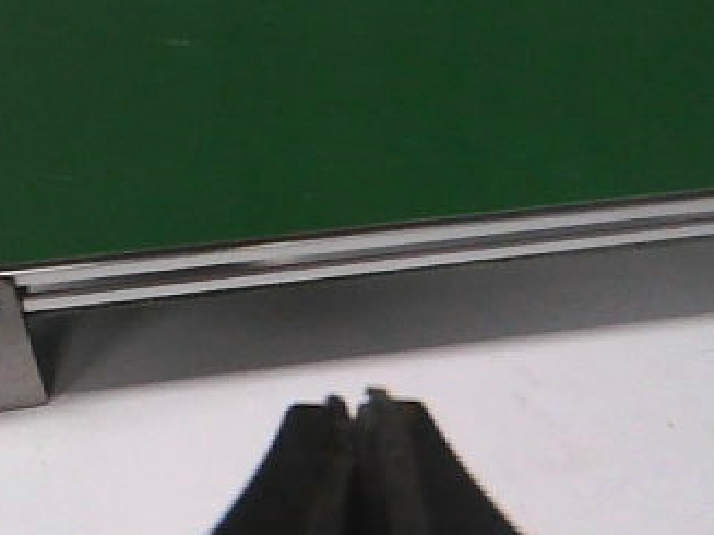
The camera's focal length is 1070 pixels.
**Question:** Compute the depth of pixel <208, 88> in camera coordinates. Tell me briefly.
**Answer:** 0.328 m or so.

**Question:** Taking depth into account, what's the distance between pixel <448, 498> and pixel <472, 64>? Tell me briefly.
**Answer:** Roughly 0.266 m in a straight line.

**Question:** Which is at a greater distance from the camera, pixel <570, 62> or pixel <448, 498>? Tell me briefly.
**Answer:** Pixel <570, 62>, it's more distant.

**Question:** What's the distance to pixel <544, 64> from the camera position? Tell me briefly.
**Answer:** Pixel <544, 64> sits about 0.346 m away.

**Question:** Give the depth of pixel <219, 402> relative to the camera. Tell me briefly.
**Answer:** The depth is 0.345 m.

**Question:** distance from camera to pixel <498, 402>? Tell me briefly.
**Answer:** It's roughly 0.353 m from the lens.

